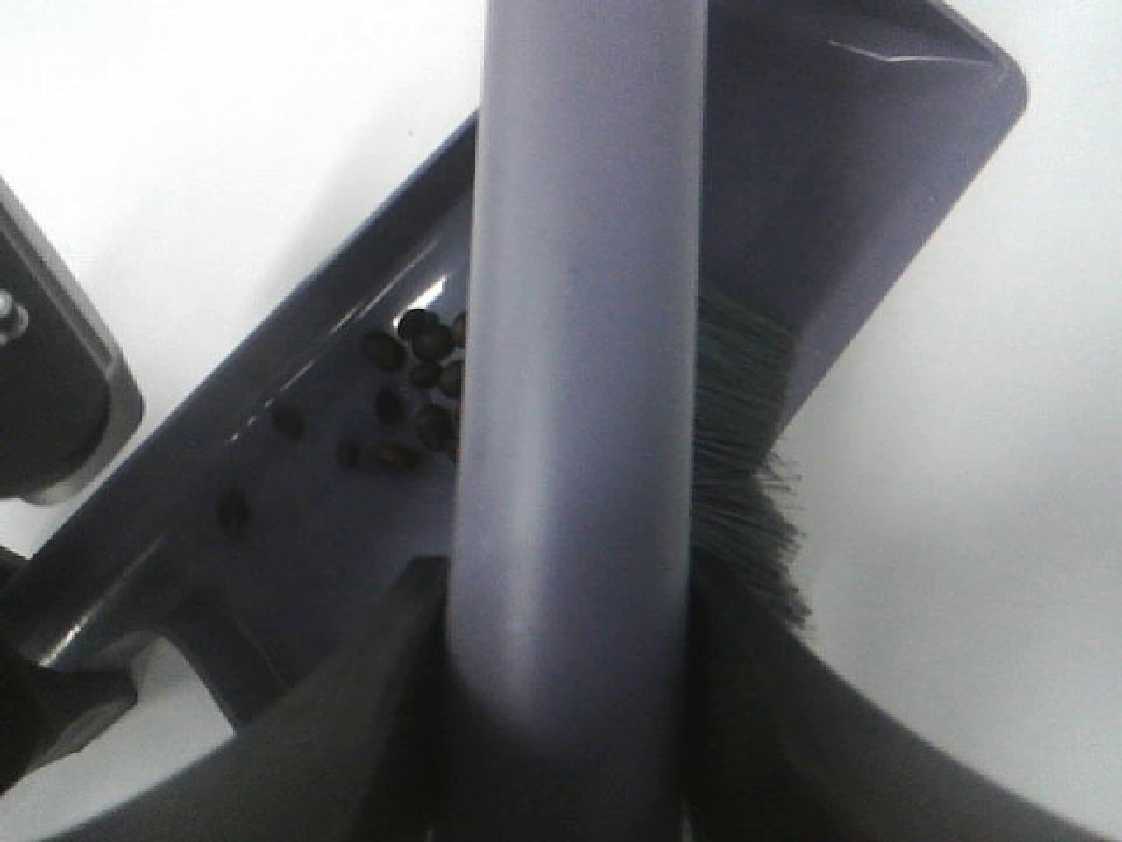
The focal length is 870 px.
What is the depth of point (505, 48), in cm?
10.8
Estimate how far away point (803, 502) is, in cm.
18.5
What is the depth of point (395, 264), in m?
0.224
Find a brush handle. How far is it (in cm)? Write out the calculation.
Location: (567, 597)
Edges: (464, 417), (690, 424)
Apparent size = √((690 - 464)² + (424 - 417)²) = 226 px
Physical size ≈ 2.7 cm
Distance = focal length · physical size / apparent size = 870 · 2.7 / 226 = 10.4 cm
